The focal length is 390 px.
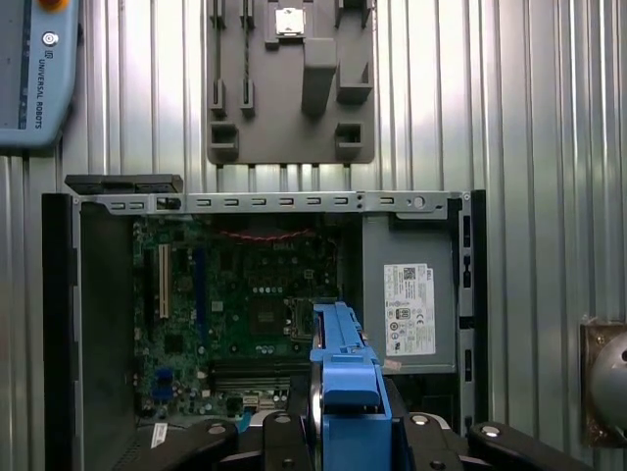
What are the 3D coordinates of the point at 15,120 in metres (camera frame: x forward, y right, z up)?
(0.445, -0.347, 0.140)

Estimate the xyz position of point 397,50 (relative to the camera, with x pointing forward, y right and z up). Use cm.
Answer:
(49.7, 10.8, 24.5)

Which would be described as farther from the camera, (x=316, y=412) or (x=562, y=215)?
(x=562, y=215)

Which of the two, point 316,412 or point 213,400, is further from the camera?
point 213,400

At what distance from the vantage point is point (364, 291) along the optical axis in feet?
1.08

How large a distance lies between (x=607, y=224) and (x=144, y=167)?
0.60m

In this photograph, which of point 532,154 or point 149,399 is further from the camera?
point 532,154

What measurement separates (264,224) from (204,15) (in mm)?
331

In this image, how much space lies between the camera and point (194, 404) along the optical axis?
0.46 m

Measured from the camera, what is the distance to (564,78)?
506 millimetres

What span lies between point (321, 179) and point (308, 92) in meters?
0.11

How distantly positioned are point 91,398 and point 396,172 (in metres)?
0.41

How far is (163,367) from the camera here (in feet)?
1.51

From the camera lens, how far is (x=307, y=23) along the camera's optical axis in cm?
47.2

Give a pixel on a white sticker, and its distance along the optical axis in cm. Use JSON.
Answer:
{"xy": [409, 310], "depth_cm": 33.2}

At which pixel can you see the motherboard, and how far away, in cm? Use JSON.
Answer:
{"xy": [246, 293], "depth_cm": 46.7}

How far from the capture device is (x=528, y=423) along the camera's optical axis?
1.635 ft

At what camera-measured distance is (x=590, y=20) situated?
50.9 centimetres

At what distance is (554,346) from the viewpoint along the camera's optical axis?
19.70 inches
